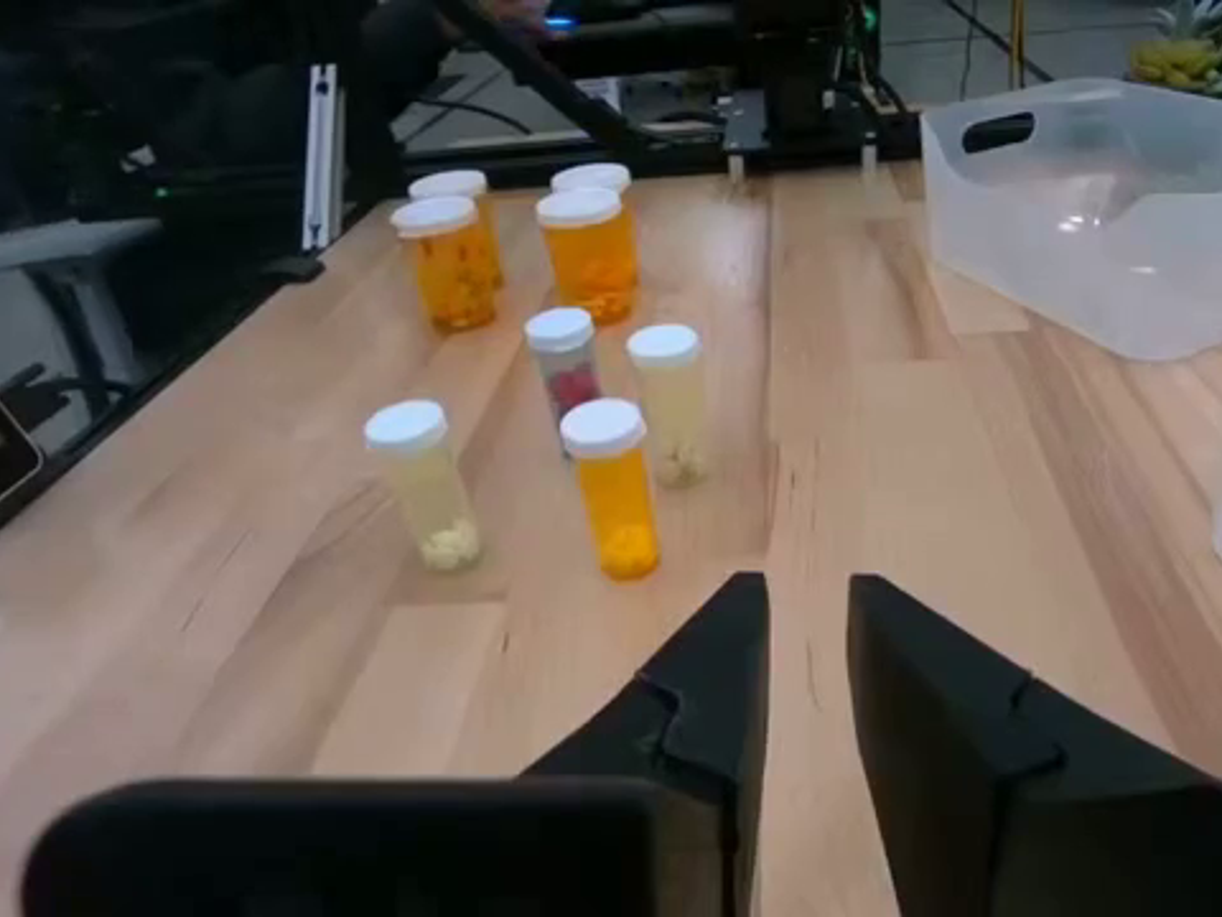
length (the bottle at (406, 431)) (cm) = 6.4
